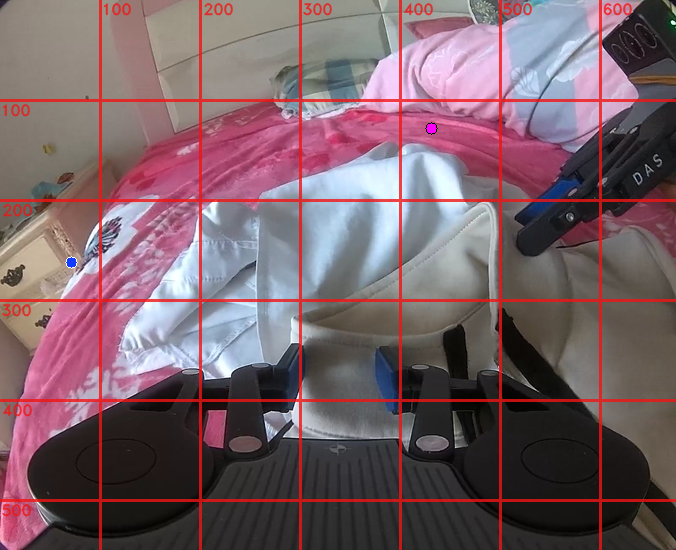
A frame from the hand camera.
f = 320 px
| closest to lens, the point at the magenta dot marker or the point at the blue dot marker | the point at the magenta dot marker |
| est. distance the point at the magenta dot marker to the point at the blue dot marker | 82.6 cm |
